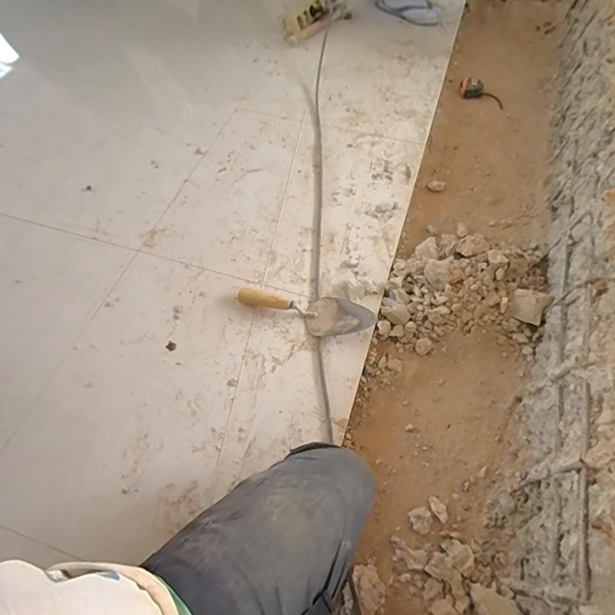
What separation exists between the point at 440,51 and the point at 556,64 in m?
0.394

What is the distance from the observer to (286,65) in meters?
1.373

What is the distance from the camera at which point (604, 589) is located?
0.495m

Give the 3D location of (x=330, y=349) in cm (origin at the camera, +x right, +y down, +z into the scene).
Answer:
(4.8, 8.8, 84.8)

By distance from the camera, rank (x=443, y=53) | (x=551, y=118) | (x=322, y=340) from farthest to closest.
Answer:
(x=443, y=53)
(x=551, y=118)
(x=322, y=340)

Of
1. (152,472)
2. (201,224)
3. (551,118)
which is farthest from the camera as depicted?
(551,118)

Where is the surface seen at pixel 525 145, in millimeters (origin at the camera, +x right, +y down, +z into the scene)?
(634, -470, 1177)

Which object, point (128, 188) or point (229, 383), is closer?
point (229, 383)

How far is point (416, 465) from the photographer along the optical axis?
0.757 m

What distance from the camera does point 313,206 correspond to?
1.060m

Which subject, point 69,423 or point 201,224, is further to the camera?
point 201,224

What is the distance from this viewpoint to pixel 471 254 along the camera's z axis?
92.5 cm

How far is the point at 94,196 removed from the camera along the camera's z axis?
3.637 feet

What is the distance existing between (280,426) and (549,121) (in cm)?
119.3

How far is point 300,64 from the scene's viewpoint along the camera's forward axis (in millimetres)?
1373

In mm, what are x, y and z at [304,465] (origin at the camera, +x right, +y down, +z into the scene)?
(-5, 221, 563)

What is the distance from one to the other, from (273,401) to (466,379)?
1.316ft

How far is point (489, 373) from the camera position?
0.840 m

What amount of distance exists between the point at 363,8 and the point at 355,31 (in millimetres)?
171

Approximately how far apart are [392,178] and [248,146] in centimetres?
42.3

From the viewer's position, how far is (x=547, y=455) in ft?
2.228

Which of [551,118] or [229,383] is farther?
[551,118]

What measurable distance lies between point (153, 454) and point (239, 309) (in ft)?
1.099
